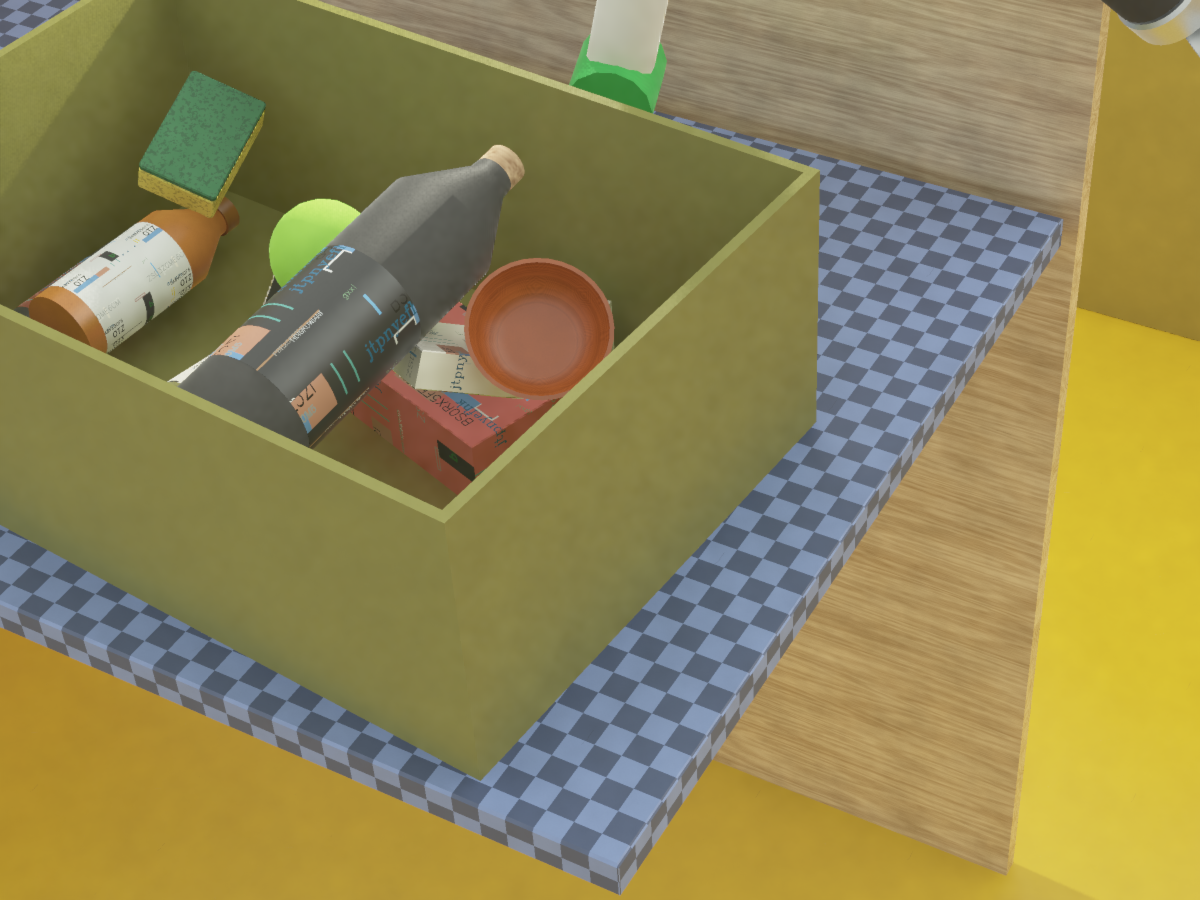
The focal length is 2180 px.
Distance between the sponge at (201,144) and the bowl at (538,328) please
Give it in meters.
0.36 m
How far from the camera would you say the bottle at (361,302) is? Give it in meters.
1.39 m
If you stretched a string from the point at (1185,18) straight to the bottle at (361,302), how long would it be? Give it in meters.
0.58 m
